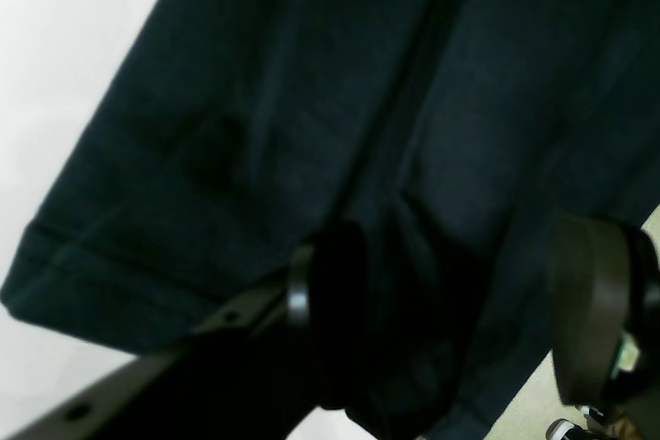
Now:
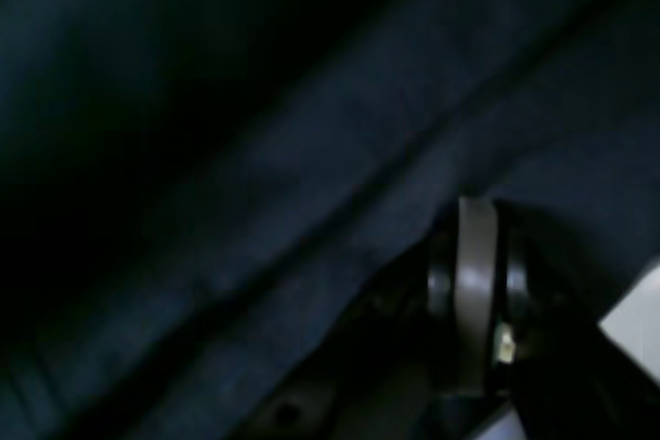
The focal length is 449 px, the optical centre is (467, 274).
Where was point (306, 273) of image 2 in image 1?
[167, 73]
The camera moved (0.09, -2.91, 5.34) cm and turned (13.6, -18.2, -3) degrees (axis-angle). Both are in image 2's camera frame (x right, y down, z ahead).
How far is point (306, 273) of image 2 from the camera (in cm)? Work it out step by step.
In image 1: (167, 73)
Lens distortion: small
Without the rotation = (167, 73) rotated by (-13.6, 18.2, 3) degrees = (361, 200)
Shift in y = 200 - 273 = -73 px
Pixels from centre = 200 - 274 = -74 px
Depth = (focal length × move down - pixels from centre × move ahead) / shift = (449 × (-2.91) - (-74) × 5.34) / (-73) = (-1306.59 - (-395.16)) / (-73) = -911.43 / (-73) = 12.5 cm
